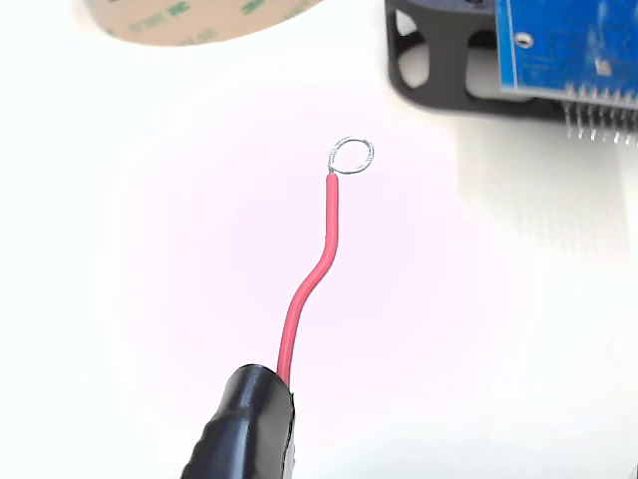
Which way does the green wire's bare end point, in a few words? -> The wire is red, not green.
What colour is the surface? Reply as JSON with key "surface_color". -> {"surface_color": "white"}
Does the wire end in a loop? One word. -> Yes
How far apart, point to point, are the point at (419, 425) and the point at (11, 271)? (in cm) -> Approx. 23.1 cm
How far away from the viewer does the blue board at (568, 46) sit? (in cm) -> Approx. 27.9 cm
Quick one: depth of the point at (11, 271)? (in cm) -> Approx. 33.9 cm
